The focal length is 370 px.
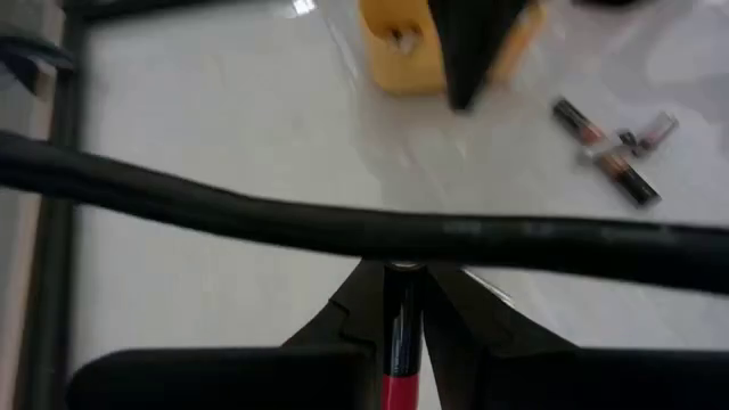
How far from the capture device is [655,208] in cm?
27.4

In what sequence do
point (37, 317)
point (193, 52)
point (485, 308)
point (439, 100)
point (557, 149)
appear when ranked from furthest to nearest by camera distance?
point (193, 52), point (439, 100), point (557, 149), point (37, 317), point (485, 308)

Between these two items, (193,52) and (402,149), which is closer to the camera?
(402,149)

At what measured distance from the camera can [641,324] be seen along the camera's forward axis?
232 millimetres

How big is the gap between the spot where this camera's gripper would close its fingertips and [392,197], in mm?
169

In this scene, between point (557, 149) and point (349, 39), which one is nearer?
point (557, 149)

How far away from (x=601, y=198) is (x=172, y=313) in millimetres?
314

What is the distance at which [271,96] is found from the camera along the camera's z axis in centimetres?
32.5

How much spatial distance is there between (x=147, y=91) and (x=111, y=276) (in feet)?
0.567

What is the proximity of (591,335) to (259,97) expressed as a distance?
0.311 meters

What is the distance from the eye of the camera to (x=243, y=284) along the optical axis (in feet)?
0.793

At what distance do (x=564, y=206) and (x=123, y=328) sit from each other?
1.023 ft

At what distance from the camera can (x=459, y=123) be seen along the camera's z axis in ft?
1.028

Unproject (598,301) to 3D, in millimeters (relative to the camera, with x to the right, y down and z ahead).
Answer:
(152, 61, 239)

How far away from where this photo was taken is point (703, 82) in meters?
0.341

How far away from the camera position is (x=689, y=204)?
10.87 inches

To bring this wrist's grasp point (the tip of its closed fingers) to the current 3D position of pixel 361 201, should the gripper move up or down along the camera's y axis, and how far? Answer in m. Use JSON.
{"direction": "up", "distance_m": 0.024}

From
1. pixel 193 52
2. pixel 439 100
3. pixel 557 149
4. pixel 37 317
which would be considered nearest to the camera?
pixel 37 317

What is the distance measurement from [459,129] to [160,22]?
32.3 cm

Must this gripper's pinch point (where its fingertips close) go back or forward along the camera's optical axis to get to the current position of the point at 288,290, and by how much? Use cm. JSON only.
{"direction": "forward", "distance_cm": 13.0}

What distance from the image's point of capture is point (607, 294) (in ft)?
0.793

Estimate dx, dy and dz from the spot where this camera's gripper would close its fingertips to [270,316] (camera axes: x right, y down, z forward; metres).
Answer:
(-0.071, 0.049, 0.122)

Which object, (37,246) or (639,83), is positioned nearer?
(37,246)

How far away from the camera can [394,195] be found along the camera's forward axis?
10.90 inches

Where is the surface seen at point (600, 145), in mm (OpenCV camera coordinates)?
(187, -50, 292)

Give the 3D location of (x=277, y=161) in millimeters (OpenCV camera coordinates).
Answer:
(-71, -37, 291)

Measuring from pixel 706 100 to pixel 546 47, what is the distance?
0.484ft
